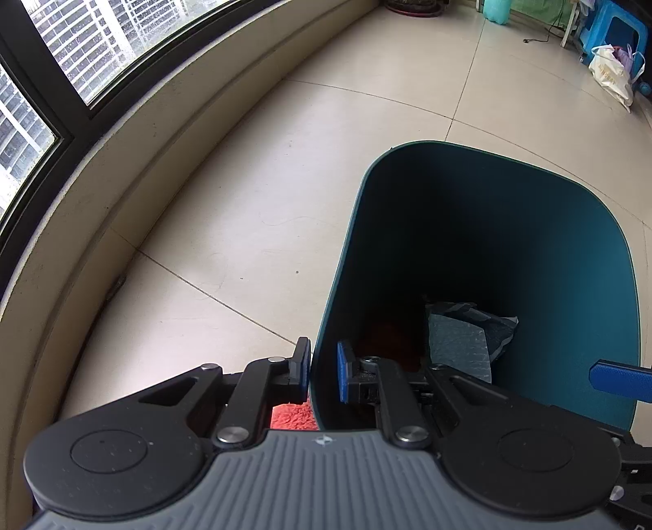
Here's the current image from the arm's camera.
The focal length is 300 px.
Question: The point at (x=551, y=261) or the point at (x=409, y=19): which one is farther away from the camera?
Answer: The point at (x=409, y=19).

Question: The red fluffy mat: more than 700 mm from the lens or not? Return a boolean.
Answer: False

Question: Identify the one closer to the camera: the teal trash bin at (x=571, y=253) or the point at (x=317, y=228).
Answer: The teal trash bin at (x=571, y=253).

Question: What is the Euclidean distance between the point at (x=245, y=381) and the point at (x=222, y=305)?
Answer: 376 mm.

